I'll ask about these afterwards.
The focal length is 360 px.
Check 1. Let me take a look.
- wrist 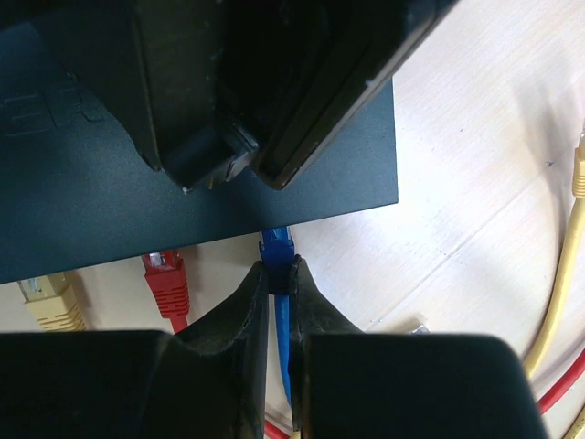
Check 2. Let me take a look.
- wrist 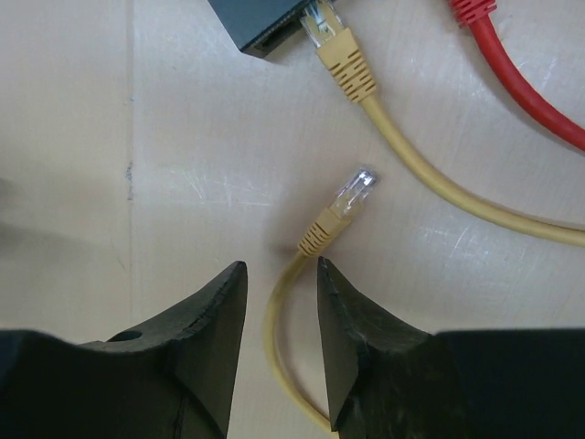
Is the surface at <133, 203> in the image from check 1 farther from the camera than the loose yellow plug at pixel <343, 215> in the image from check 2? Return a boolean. False
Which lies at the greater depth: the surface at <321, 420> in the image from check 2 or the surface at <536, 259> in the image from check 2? surface at <321, 420> in the image from check 2
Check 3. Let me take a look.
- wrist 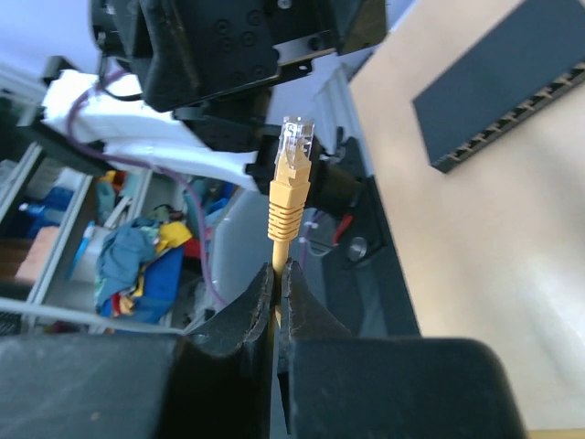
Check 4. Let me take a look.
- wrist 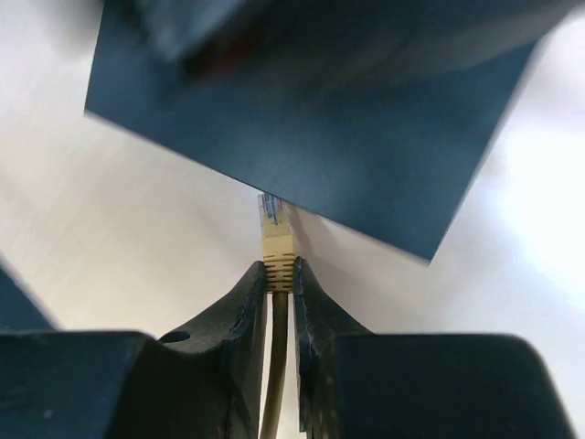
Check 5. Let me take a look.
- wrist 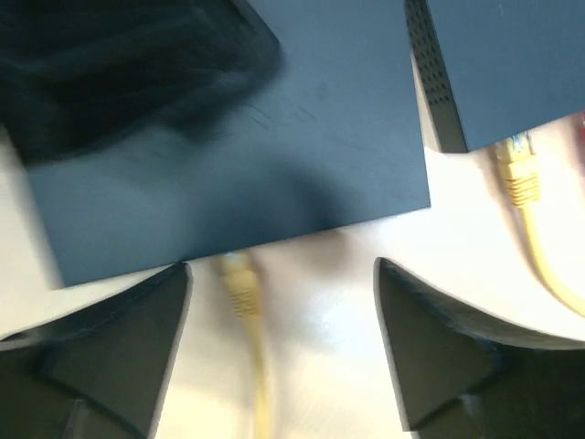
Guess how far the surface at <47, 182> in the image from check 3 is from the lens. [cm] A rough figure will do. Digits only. 245
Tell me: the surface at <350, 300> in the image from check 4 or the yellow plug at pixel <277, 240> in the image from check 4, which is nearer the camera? yellow plug at pixel <277, 240> in the image from check 4
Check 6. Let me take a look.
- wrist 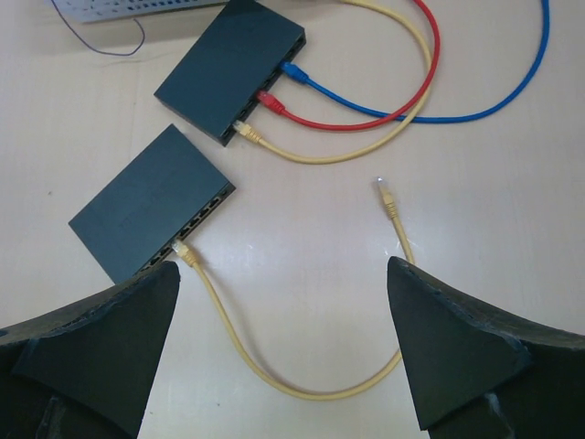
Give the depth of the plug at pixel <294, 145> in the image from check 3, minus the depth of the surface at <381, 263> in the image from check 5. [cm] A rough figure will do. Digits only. -3
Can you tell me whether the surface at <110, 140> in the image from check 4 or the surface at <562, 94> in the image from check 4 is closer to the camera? surface at <562, 94> in the image from check 4
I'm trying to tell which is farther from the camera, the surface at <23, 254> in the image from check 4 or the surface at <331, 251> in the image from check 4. surface at <23, 254> in the image from check 4
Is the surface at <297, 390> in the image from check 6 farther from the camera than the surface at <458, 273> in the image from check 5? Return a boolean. True
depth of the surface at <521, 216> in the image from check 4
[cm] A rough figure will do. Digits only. 14
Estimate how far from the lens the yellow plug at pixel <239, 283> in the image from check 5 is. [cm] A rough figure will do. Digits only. 17
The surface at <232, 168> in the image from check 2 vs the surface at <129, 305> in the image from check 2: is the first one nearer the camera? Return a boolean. True
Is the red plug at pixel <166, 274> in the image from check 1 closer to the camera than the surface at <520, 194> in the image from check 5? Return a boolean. True
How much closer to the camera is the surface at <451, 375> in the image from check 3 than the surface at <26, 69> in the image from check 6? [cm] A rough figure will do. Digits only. 44
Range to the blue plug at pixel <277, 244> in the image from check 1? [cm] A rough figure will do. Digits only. 14
